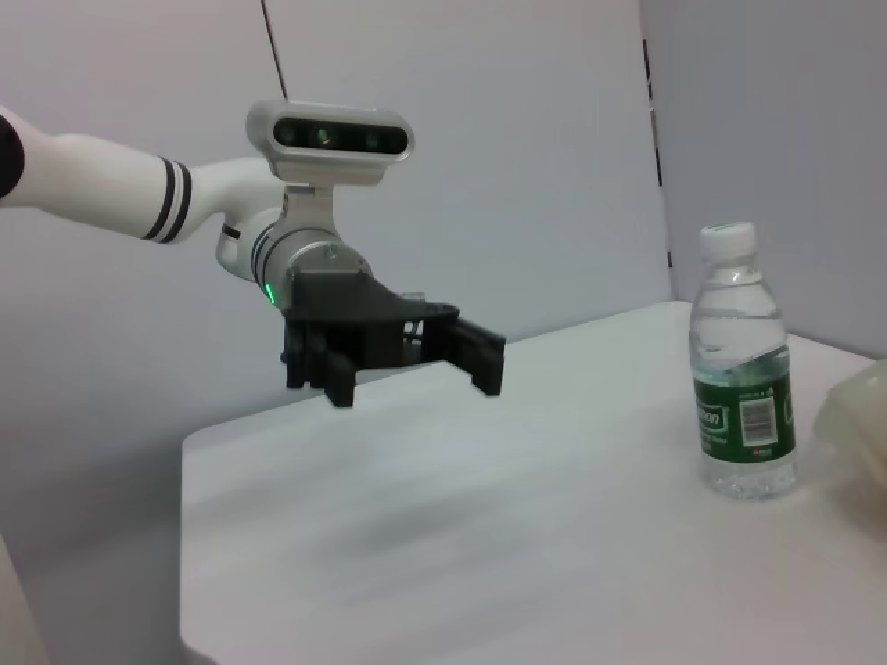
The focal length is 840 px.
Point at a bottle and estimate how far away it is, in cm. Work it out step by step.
Location: (738, 331)
Opposite edges: (725, 224), (754, 498)
Span in pixels = sqrt((754 - 725)^2 + (498 - 224)^2) = 276 px
Physical span: about 17.8 cm
Distance = focal length * physical span / span in pixels = 840 * 17.8 / 276 = 54.2 cm
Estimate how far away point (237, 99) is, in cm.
84.7
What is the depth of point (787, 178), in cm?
78.1
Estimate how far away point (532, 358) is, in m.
0.914
